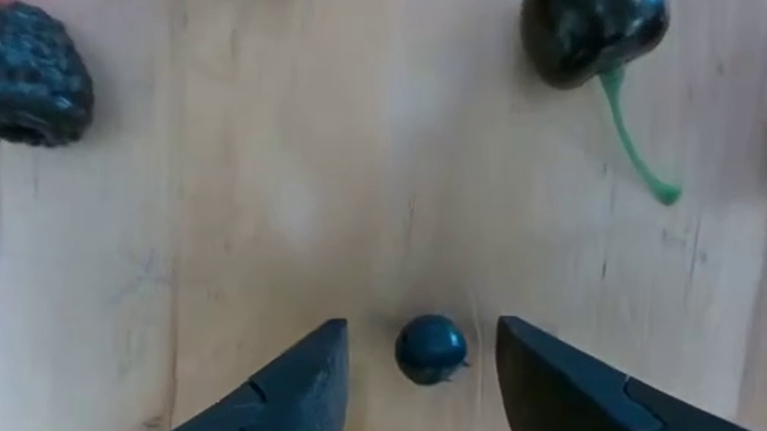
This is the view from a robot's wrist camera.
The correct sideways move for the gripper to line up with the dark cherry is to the right.
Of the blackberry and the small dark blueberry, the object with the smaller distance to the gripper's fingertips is the small dark blueberry.
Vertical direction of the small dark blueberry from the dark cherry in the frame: down
